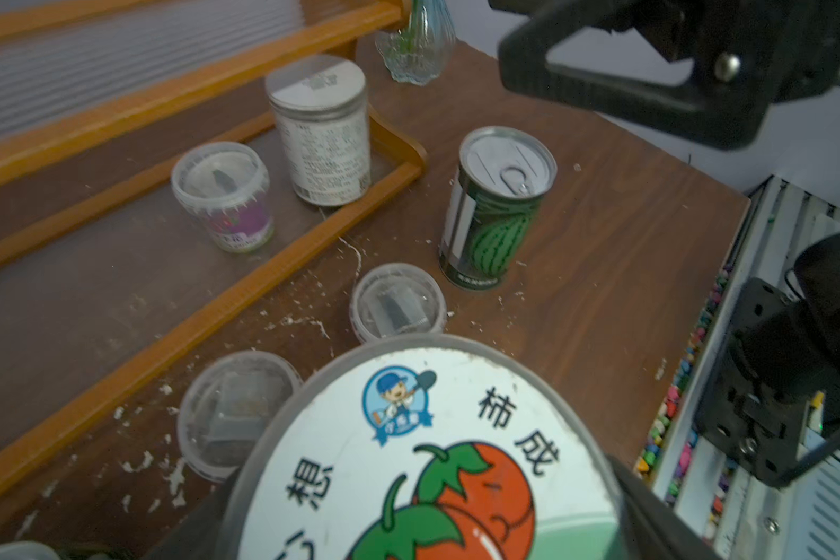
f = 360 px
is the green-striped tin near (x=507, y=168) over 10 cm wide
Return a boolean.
false
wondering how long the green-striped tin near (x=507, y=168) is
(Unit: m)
Estimated 0.13 m.
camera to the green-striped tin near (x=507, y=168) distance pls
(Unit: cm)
Depth: 26 cm.
